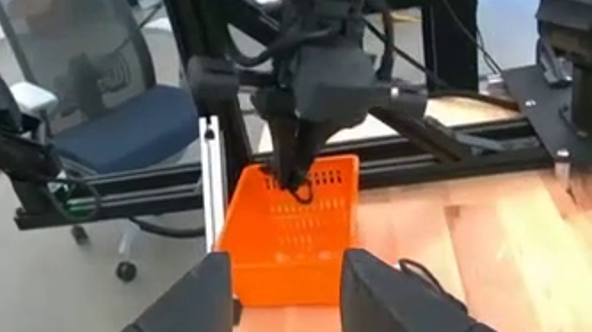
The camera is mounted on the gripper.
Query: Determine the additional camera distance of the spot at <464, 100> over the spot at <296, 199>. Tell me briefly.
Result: by 0.161 meters
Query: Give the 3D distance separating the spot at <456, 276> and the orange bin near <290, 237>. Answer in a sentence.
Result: The distance is about 0.151 meters.
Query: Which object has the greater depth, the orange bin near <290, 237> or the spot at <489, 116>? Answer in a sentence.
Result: I think the spot at <489, 116>.
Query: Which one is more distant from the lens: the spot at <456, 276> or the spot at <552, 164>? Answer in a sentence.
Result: It would be the spot at <552, 164>.
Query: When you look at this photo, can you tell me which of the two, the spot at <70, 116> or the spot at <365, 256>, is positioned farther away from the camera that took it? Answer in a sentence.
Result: That's the spot at <70, 116>.
